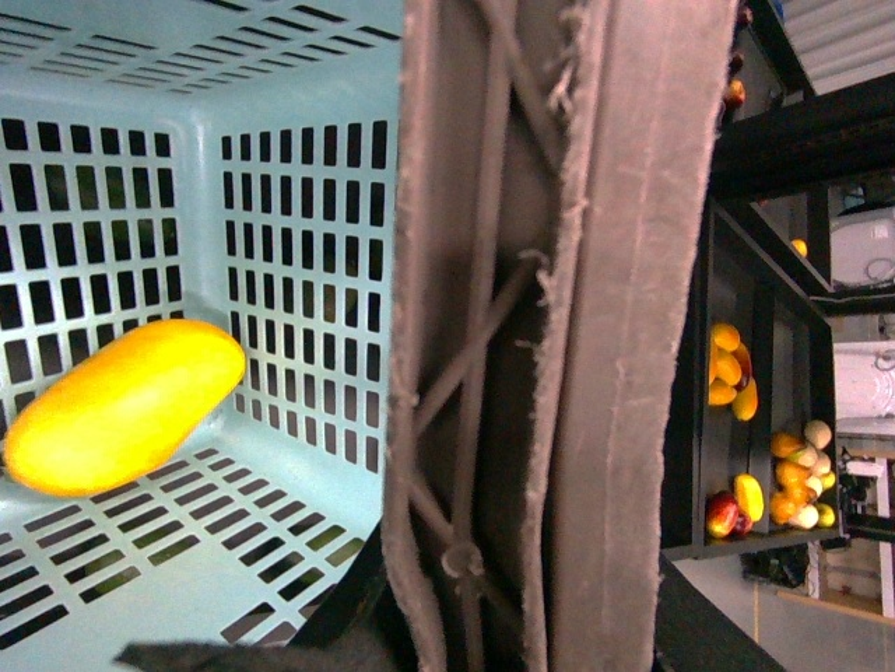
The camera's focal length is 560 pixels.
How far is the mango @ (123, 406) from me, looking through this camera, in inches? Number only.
10

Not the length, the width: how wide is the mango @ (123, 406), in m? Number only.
0.06

